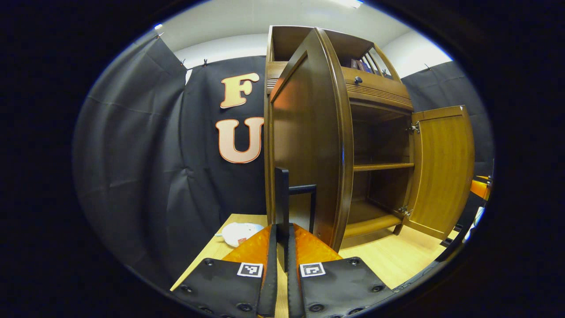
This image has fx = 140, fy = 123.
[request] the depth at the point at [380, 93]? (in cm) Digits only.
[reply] 34.4
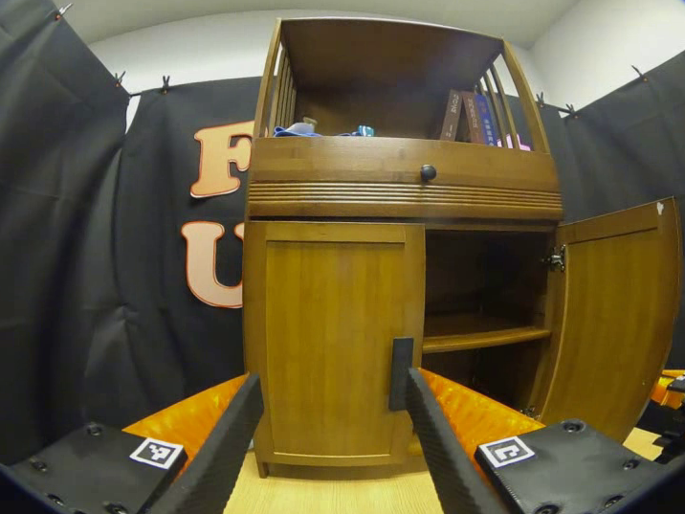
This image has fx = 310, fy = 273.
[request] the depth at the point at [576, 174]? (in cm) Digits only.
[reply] 85.1
